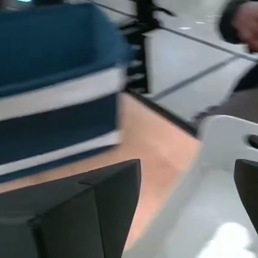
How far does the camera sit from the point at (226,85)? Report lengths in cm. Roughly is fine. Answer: 167 centimeters
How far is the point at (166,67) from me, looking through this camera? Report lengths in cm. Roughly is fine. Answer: 199 centimeters
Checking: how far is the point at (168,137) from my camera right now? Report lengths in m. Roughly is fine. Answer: 0.32 meters
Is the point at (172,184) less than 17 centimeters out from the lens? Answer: No
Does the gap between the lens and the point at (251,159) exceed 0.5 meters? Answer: No
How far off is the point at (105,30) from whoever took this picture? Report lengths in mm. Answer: 337 millimeters
